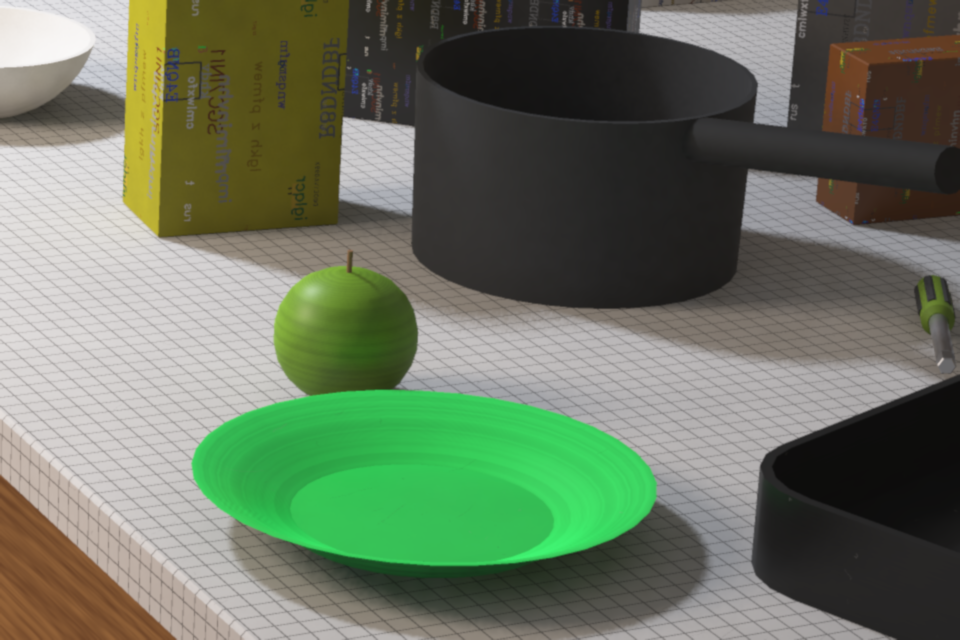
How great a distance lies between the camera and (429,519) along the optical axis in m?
1.687

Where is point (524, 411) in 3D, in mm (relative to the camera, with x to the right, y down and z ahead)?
(19, 40, 1764)

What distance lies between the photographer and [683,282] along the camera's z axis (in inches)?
77.73

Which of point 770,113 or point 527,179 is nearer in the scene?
point 527,179

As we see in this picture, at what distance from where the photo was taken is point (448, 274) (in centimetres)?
198.6

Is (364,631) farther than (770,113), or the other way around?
(770,113)

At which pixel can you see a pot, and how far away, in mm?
(609, 178), 1937 mm

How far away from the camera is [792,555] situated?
163.6 centimetres

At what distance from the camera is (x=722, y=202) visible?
197.8 cm

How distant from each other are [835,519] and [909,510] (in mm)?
122

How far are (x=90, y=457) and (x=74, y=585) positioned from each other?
5.572 ft

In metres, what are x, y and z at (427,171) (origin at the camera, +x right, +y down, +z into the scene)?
(-0.026, -0.073, 1.988)

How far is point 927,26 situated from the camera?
222.5 cm

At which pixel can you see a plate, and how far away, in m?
(424, 480), 1.727 m

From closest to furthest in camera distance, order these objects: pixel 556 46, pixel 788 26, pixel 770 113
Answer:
1. pixel 556 46
2. pixel 770 113
3. pixel 788 26

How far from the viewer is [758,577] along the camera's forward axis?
1.659 meters

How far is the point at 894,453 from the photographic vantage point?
1745 mm

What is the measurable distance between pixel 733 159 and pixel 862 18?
339 millimetres

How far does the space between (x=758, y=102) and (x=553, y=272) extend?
393 mm
